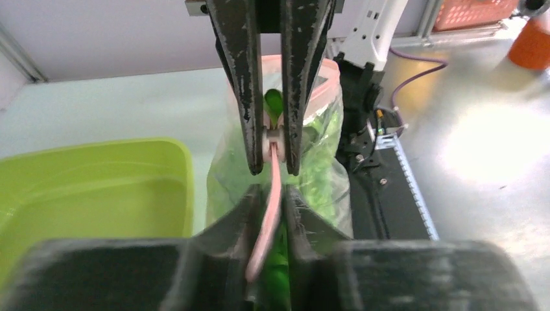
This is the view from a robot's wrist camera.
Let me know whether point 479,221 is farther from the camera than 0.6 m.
No

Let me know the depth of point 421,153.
0.488 m

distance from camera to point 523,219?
0.404 m

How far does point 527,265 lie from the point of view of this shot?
0.366 m

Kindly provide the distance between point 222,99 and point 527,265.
0.580 m

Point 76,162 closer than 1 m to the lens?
Yes

